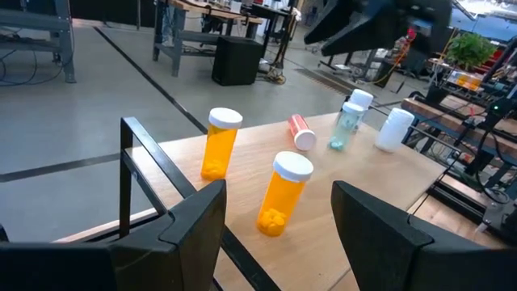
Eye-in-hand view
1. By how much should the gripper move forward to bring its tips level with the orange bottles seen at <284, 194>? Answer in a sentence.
The along-axis distance from the fingertips to the orange bottles seen at <284, 194> works out to 2.4 inches.
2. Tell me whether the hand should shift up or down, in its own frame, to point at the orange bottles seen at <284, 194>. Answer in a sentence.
In the gripper's own frame, pointing straight at the orange bottles seen at <284, 194> requires the gripper to move down.
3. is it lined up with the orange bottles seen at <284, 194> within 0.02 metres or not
no
